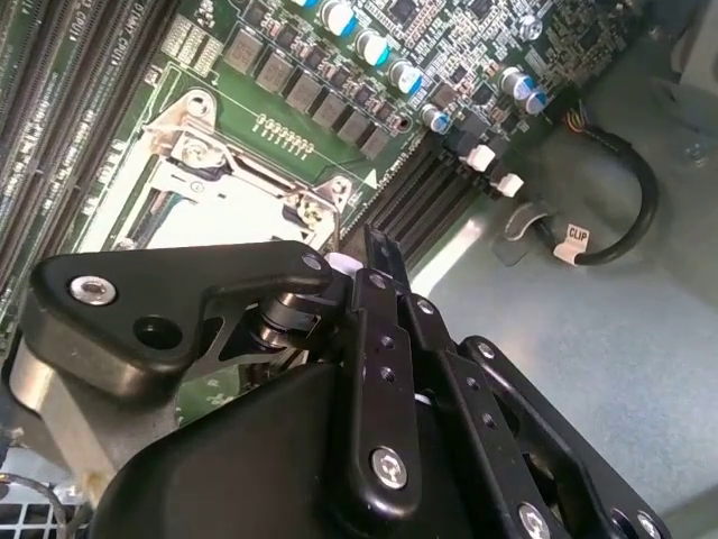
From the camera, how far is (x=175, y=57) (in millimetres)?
123

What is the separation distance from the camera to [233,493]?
0.056 meters

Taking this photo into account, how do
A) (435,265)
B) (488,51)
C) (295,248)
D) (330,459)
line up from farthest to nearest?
(435,265), (488,51), (295,248), (330,459)

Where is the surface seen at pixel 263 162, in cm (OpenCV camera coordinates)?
(-3.2, -3.6, 15.0)

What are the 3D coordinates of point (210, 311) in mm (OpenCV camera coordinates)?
(-28, 8, 84)

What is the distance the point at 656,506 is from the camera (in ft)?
0.391

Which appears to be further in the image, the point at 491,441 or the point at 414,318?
the point at 414,318

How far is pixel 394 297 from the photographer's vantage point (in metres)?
0.117

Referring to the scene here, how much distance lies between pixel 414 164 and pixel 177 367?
0.401 feet

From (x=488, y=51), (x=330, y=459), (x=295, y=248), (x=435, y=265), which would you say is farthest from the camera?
(x=435, y=265)

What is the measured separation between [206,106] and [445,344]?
0.324 ft

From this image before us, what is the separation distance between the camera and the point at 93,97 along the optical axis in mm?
122

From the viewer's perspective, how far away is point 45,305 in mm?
61

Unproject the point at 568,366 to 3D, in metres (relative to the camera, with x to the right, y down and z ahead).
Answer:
(0.071, 0.033, 0.150)

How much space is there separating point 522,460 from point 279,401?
0.142ft

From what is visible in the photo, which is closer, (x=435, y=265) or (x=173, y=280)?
(x=173, y=280)

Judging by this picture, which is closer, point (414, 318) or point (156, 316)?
point (156, 316)

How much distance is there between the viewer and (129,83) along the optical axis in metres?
0.123

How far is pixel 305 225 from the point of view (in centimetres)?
16.6

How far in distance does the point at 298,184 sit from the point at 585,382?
0.117 metres

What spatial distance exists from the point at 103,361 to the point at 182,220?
0.310 feet

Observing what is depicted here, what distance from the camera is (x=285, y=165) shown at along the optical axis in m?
0.154

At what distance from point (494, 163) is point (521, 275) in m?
0.046
